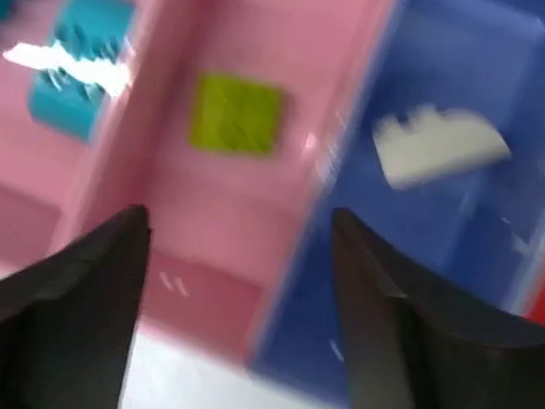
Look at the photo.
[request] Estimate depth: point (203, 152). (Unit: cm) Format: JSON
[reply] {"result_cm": 25.2}
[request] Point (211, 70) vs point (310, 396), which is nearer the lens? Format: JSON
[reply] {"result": "point (310, 396)"}
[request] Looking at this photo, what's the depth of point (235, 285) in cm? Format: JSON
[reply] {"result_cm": 25.0}
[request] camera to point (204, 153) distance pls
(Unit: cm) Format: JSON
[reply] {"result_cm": 25.2}
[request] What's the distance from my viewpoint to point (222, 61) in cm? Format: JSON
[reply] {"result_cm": 24.5}
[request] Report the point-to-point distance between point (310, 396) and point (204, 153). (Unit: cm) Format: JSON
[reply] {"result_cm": 11.5}
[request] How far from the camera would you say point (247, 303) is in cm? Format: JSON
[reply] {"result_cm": 23.4}
